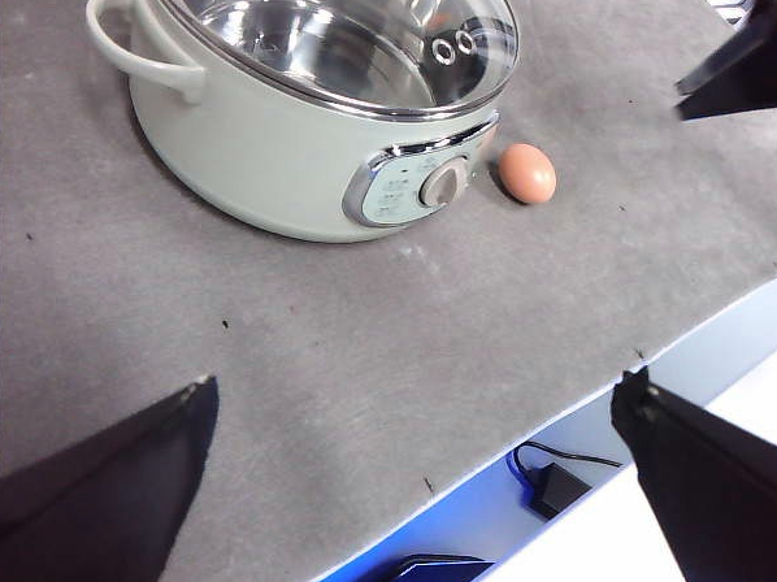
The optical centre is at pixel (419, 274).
In cm, what are the coordinates of the knob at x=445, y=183 in a camera-aligned frame (x forward, y right, z up) whose origin is the gripper's fingertip point?
(25.0, 1.7, 8.6)

How would the fingertips need to move, in cm along the camera axes x forward, y right, z up, to reach the egg? Give x, y, z.
(38.0, 9.4, 11.9)

Determine the vector, in cm, from the camera's origin to the lid, with components along x forward, y right, z up.
(46.0, -1.5, 18.2)

